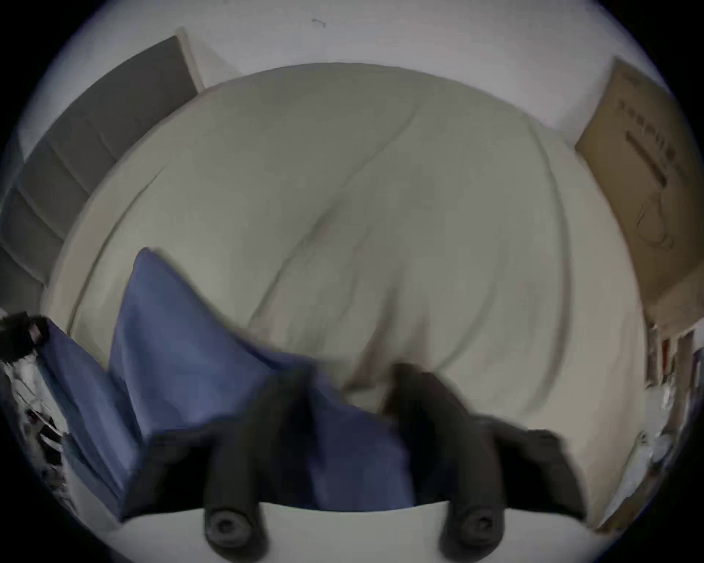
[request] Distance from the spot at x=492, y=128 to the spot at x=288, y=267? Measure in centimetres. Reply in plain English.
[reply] Looks like 40.1 centimetres.
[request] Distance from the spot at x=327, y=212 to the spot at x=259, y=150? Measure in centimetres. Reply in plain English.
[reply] Looks like 12.9 centimetres.
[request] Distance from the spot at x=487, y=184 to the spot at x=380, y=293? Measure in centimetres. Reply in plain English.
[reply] Looks like 17.0 centimetres.
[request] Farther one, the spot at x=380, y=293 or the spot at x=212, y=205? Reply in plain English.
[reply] That's the spot at x=212, y=205.
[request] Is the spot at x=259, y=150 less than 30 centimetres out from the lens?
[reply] Yes
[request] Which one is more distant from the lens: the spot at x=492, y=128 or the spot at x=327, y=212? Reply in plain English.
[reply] The spot at x=492, y=128 is further.
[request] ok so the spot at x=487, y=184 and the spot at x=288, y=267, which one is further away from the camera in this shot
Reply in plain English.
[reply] Probably the spot at x=487, y=184.
